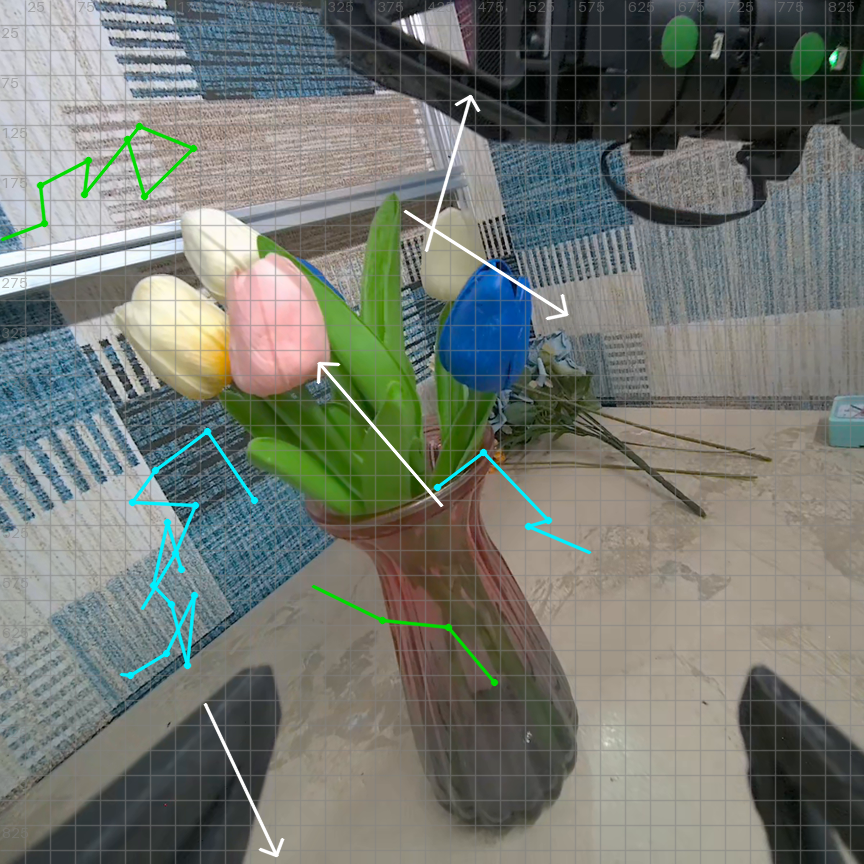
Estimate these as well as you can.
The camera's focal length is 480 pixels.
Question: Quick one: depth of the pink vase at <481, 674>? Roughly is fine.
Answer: About 255 mm

